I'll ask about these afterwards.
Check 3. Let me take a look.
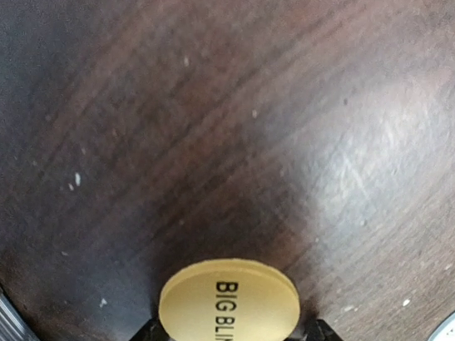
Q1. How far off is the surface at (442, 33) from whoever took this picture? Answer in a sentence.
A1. That's 54 millimeters.

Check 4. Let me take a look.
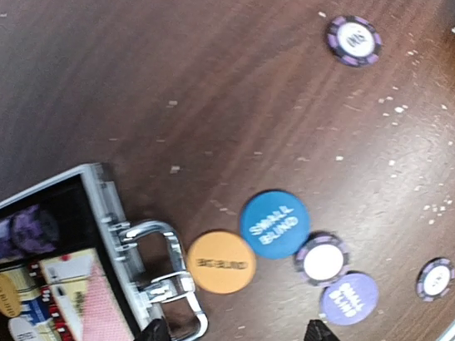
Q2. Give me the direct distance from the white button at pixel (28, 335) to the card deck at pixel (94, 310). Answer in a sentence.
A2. That's roughly 108 millimeters.

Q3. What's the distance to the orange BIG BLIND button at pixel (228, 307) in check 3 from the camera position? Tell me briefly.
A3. 80 millimeters, roughly.

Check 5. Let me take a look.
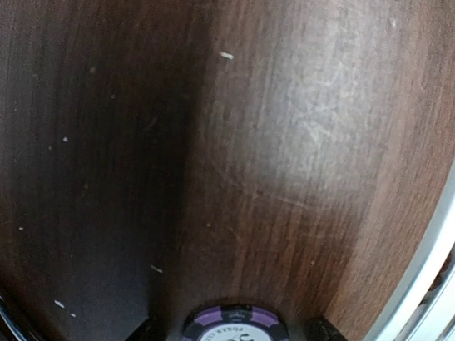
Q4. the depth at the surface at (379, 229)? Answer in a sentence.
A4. It's about 75 millimeters away.

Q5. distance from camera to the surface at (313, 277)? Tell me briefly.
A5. Maybe 81 millimeters.

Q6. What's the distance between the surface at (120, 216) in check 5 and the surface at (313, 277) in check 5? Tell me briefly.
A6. Straight line: 62 millimeters.

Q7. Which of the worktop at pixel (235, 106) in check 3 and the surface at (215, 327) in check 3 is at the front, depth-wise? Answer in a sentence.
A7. The nearer one is the worktop at pixel (235, 106) in check 3.

